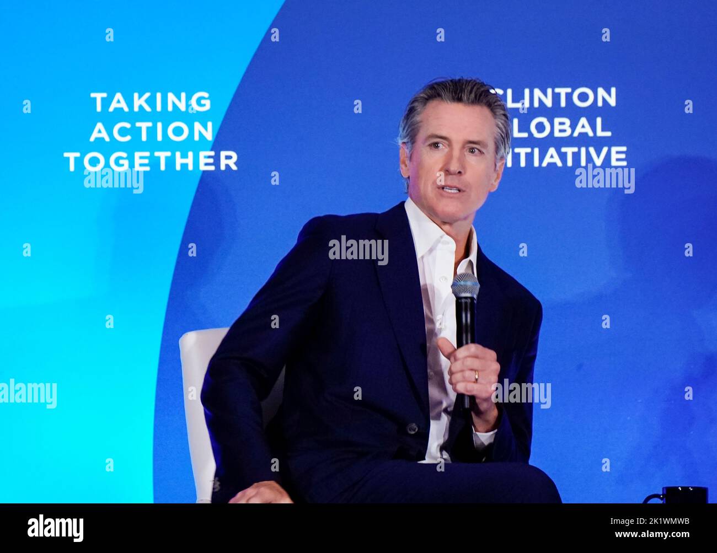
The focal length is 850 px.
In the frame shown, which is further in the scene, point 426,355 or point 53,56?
point 53,56

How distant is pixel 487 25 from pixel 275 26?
0.88 metres

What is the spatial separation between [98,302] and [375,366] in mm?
1280

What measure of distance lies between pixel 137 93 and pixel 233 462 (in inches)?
66.4

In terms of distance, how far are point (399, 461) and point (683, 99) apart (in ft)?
6.13

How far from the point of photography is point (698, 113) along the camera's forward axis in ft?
11.2

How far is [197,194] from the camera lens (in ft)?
11.6

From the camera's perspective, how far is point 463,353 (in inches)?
112

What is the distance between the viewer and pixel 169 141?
3564 millimetres

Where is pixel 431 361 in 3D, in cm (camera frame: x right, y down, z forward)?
(27, 31, 311)

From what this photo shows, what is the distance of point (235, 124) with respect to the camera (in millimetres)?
3539

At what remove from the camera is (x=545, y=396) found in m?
3.41

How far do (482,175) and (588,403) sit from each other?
101 centimetres

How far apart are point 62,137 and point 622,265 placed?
93.6 inches

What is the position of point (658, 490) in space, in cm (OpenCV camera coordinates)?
(118, 84, 335)

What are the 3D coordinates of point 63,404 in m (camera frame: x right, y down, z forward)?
(-1.22, 0.53, 3.50)

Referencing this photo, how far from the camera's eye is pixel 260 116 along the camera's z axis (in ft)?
11.6

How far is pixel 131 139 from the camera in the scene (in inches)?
140

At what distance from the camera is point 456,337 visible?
10.00 ft
